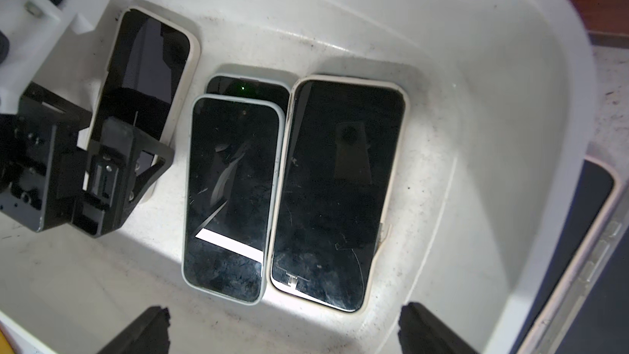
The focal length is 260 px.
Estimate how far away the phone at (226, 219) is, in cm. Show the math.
Actual span ≈ 15.1 cm
Opposite edges: (218, 295), (241, 98)
Apparent span = sqrt((241 - 218)^2 + (295 - 98)^2) = 198 px
Depth = focal length * actual span / apparent span = 260 * 15.1 / 198 = 19.8 cm
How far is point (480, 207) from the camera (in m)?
0.138
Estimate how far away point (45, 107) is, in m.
0.138
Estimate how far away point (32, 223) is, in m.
0.147
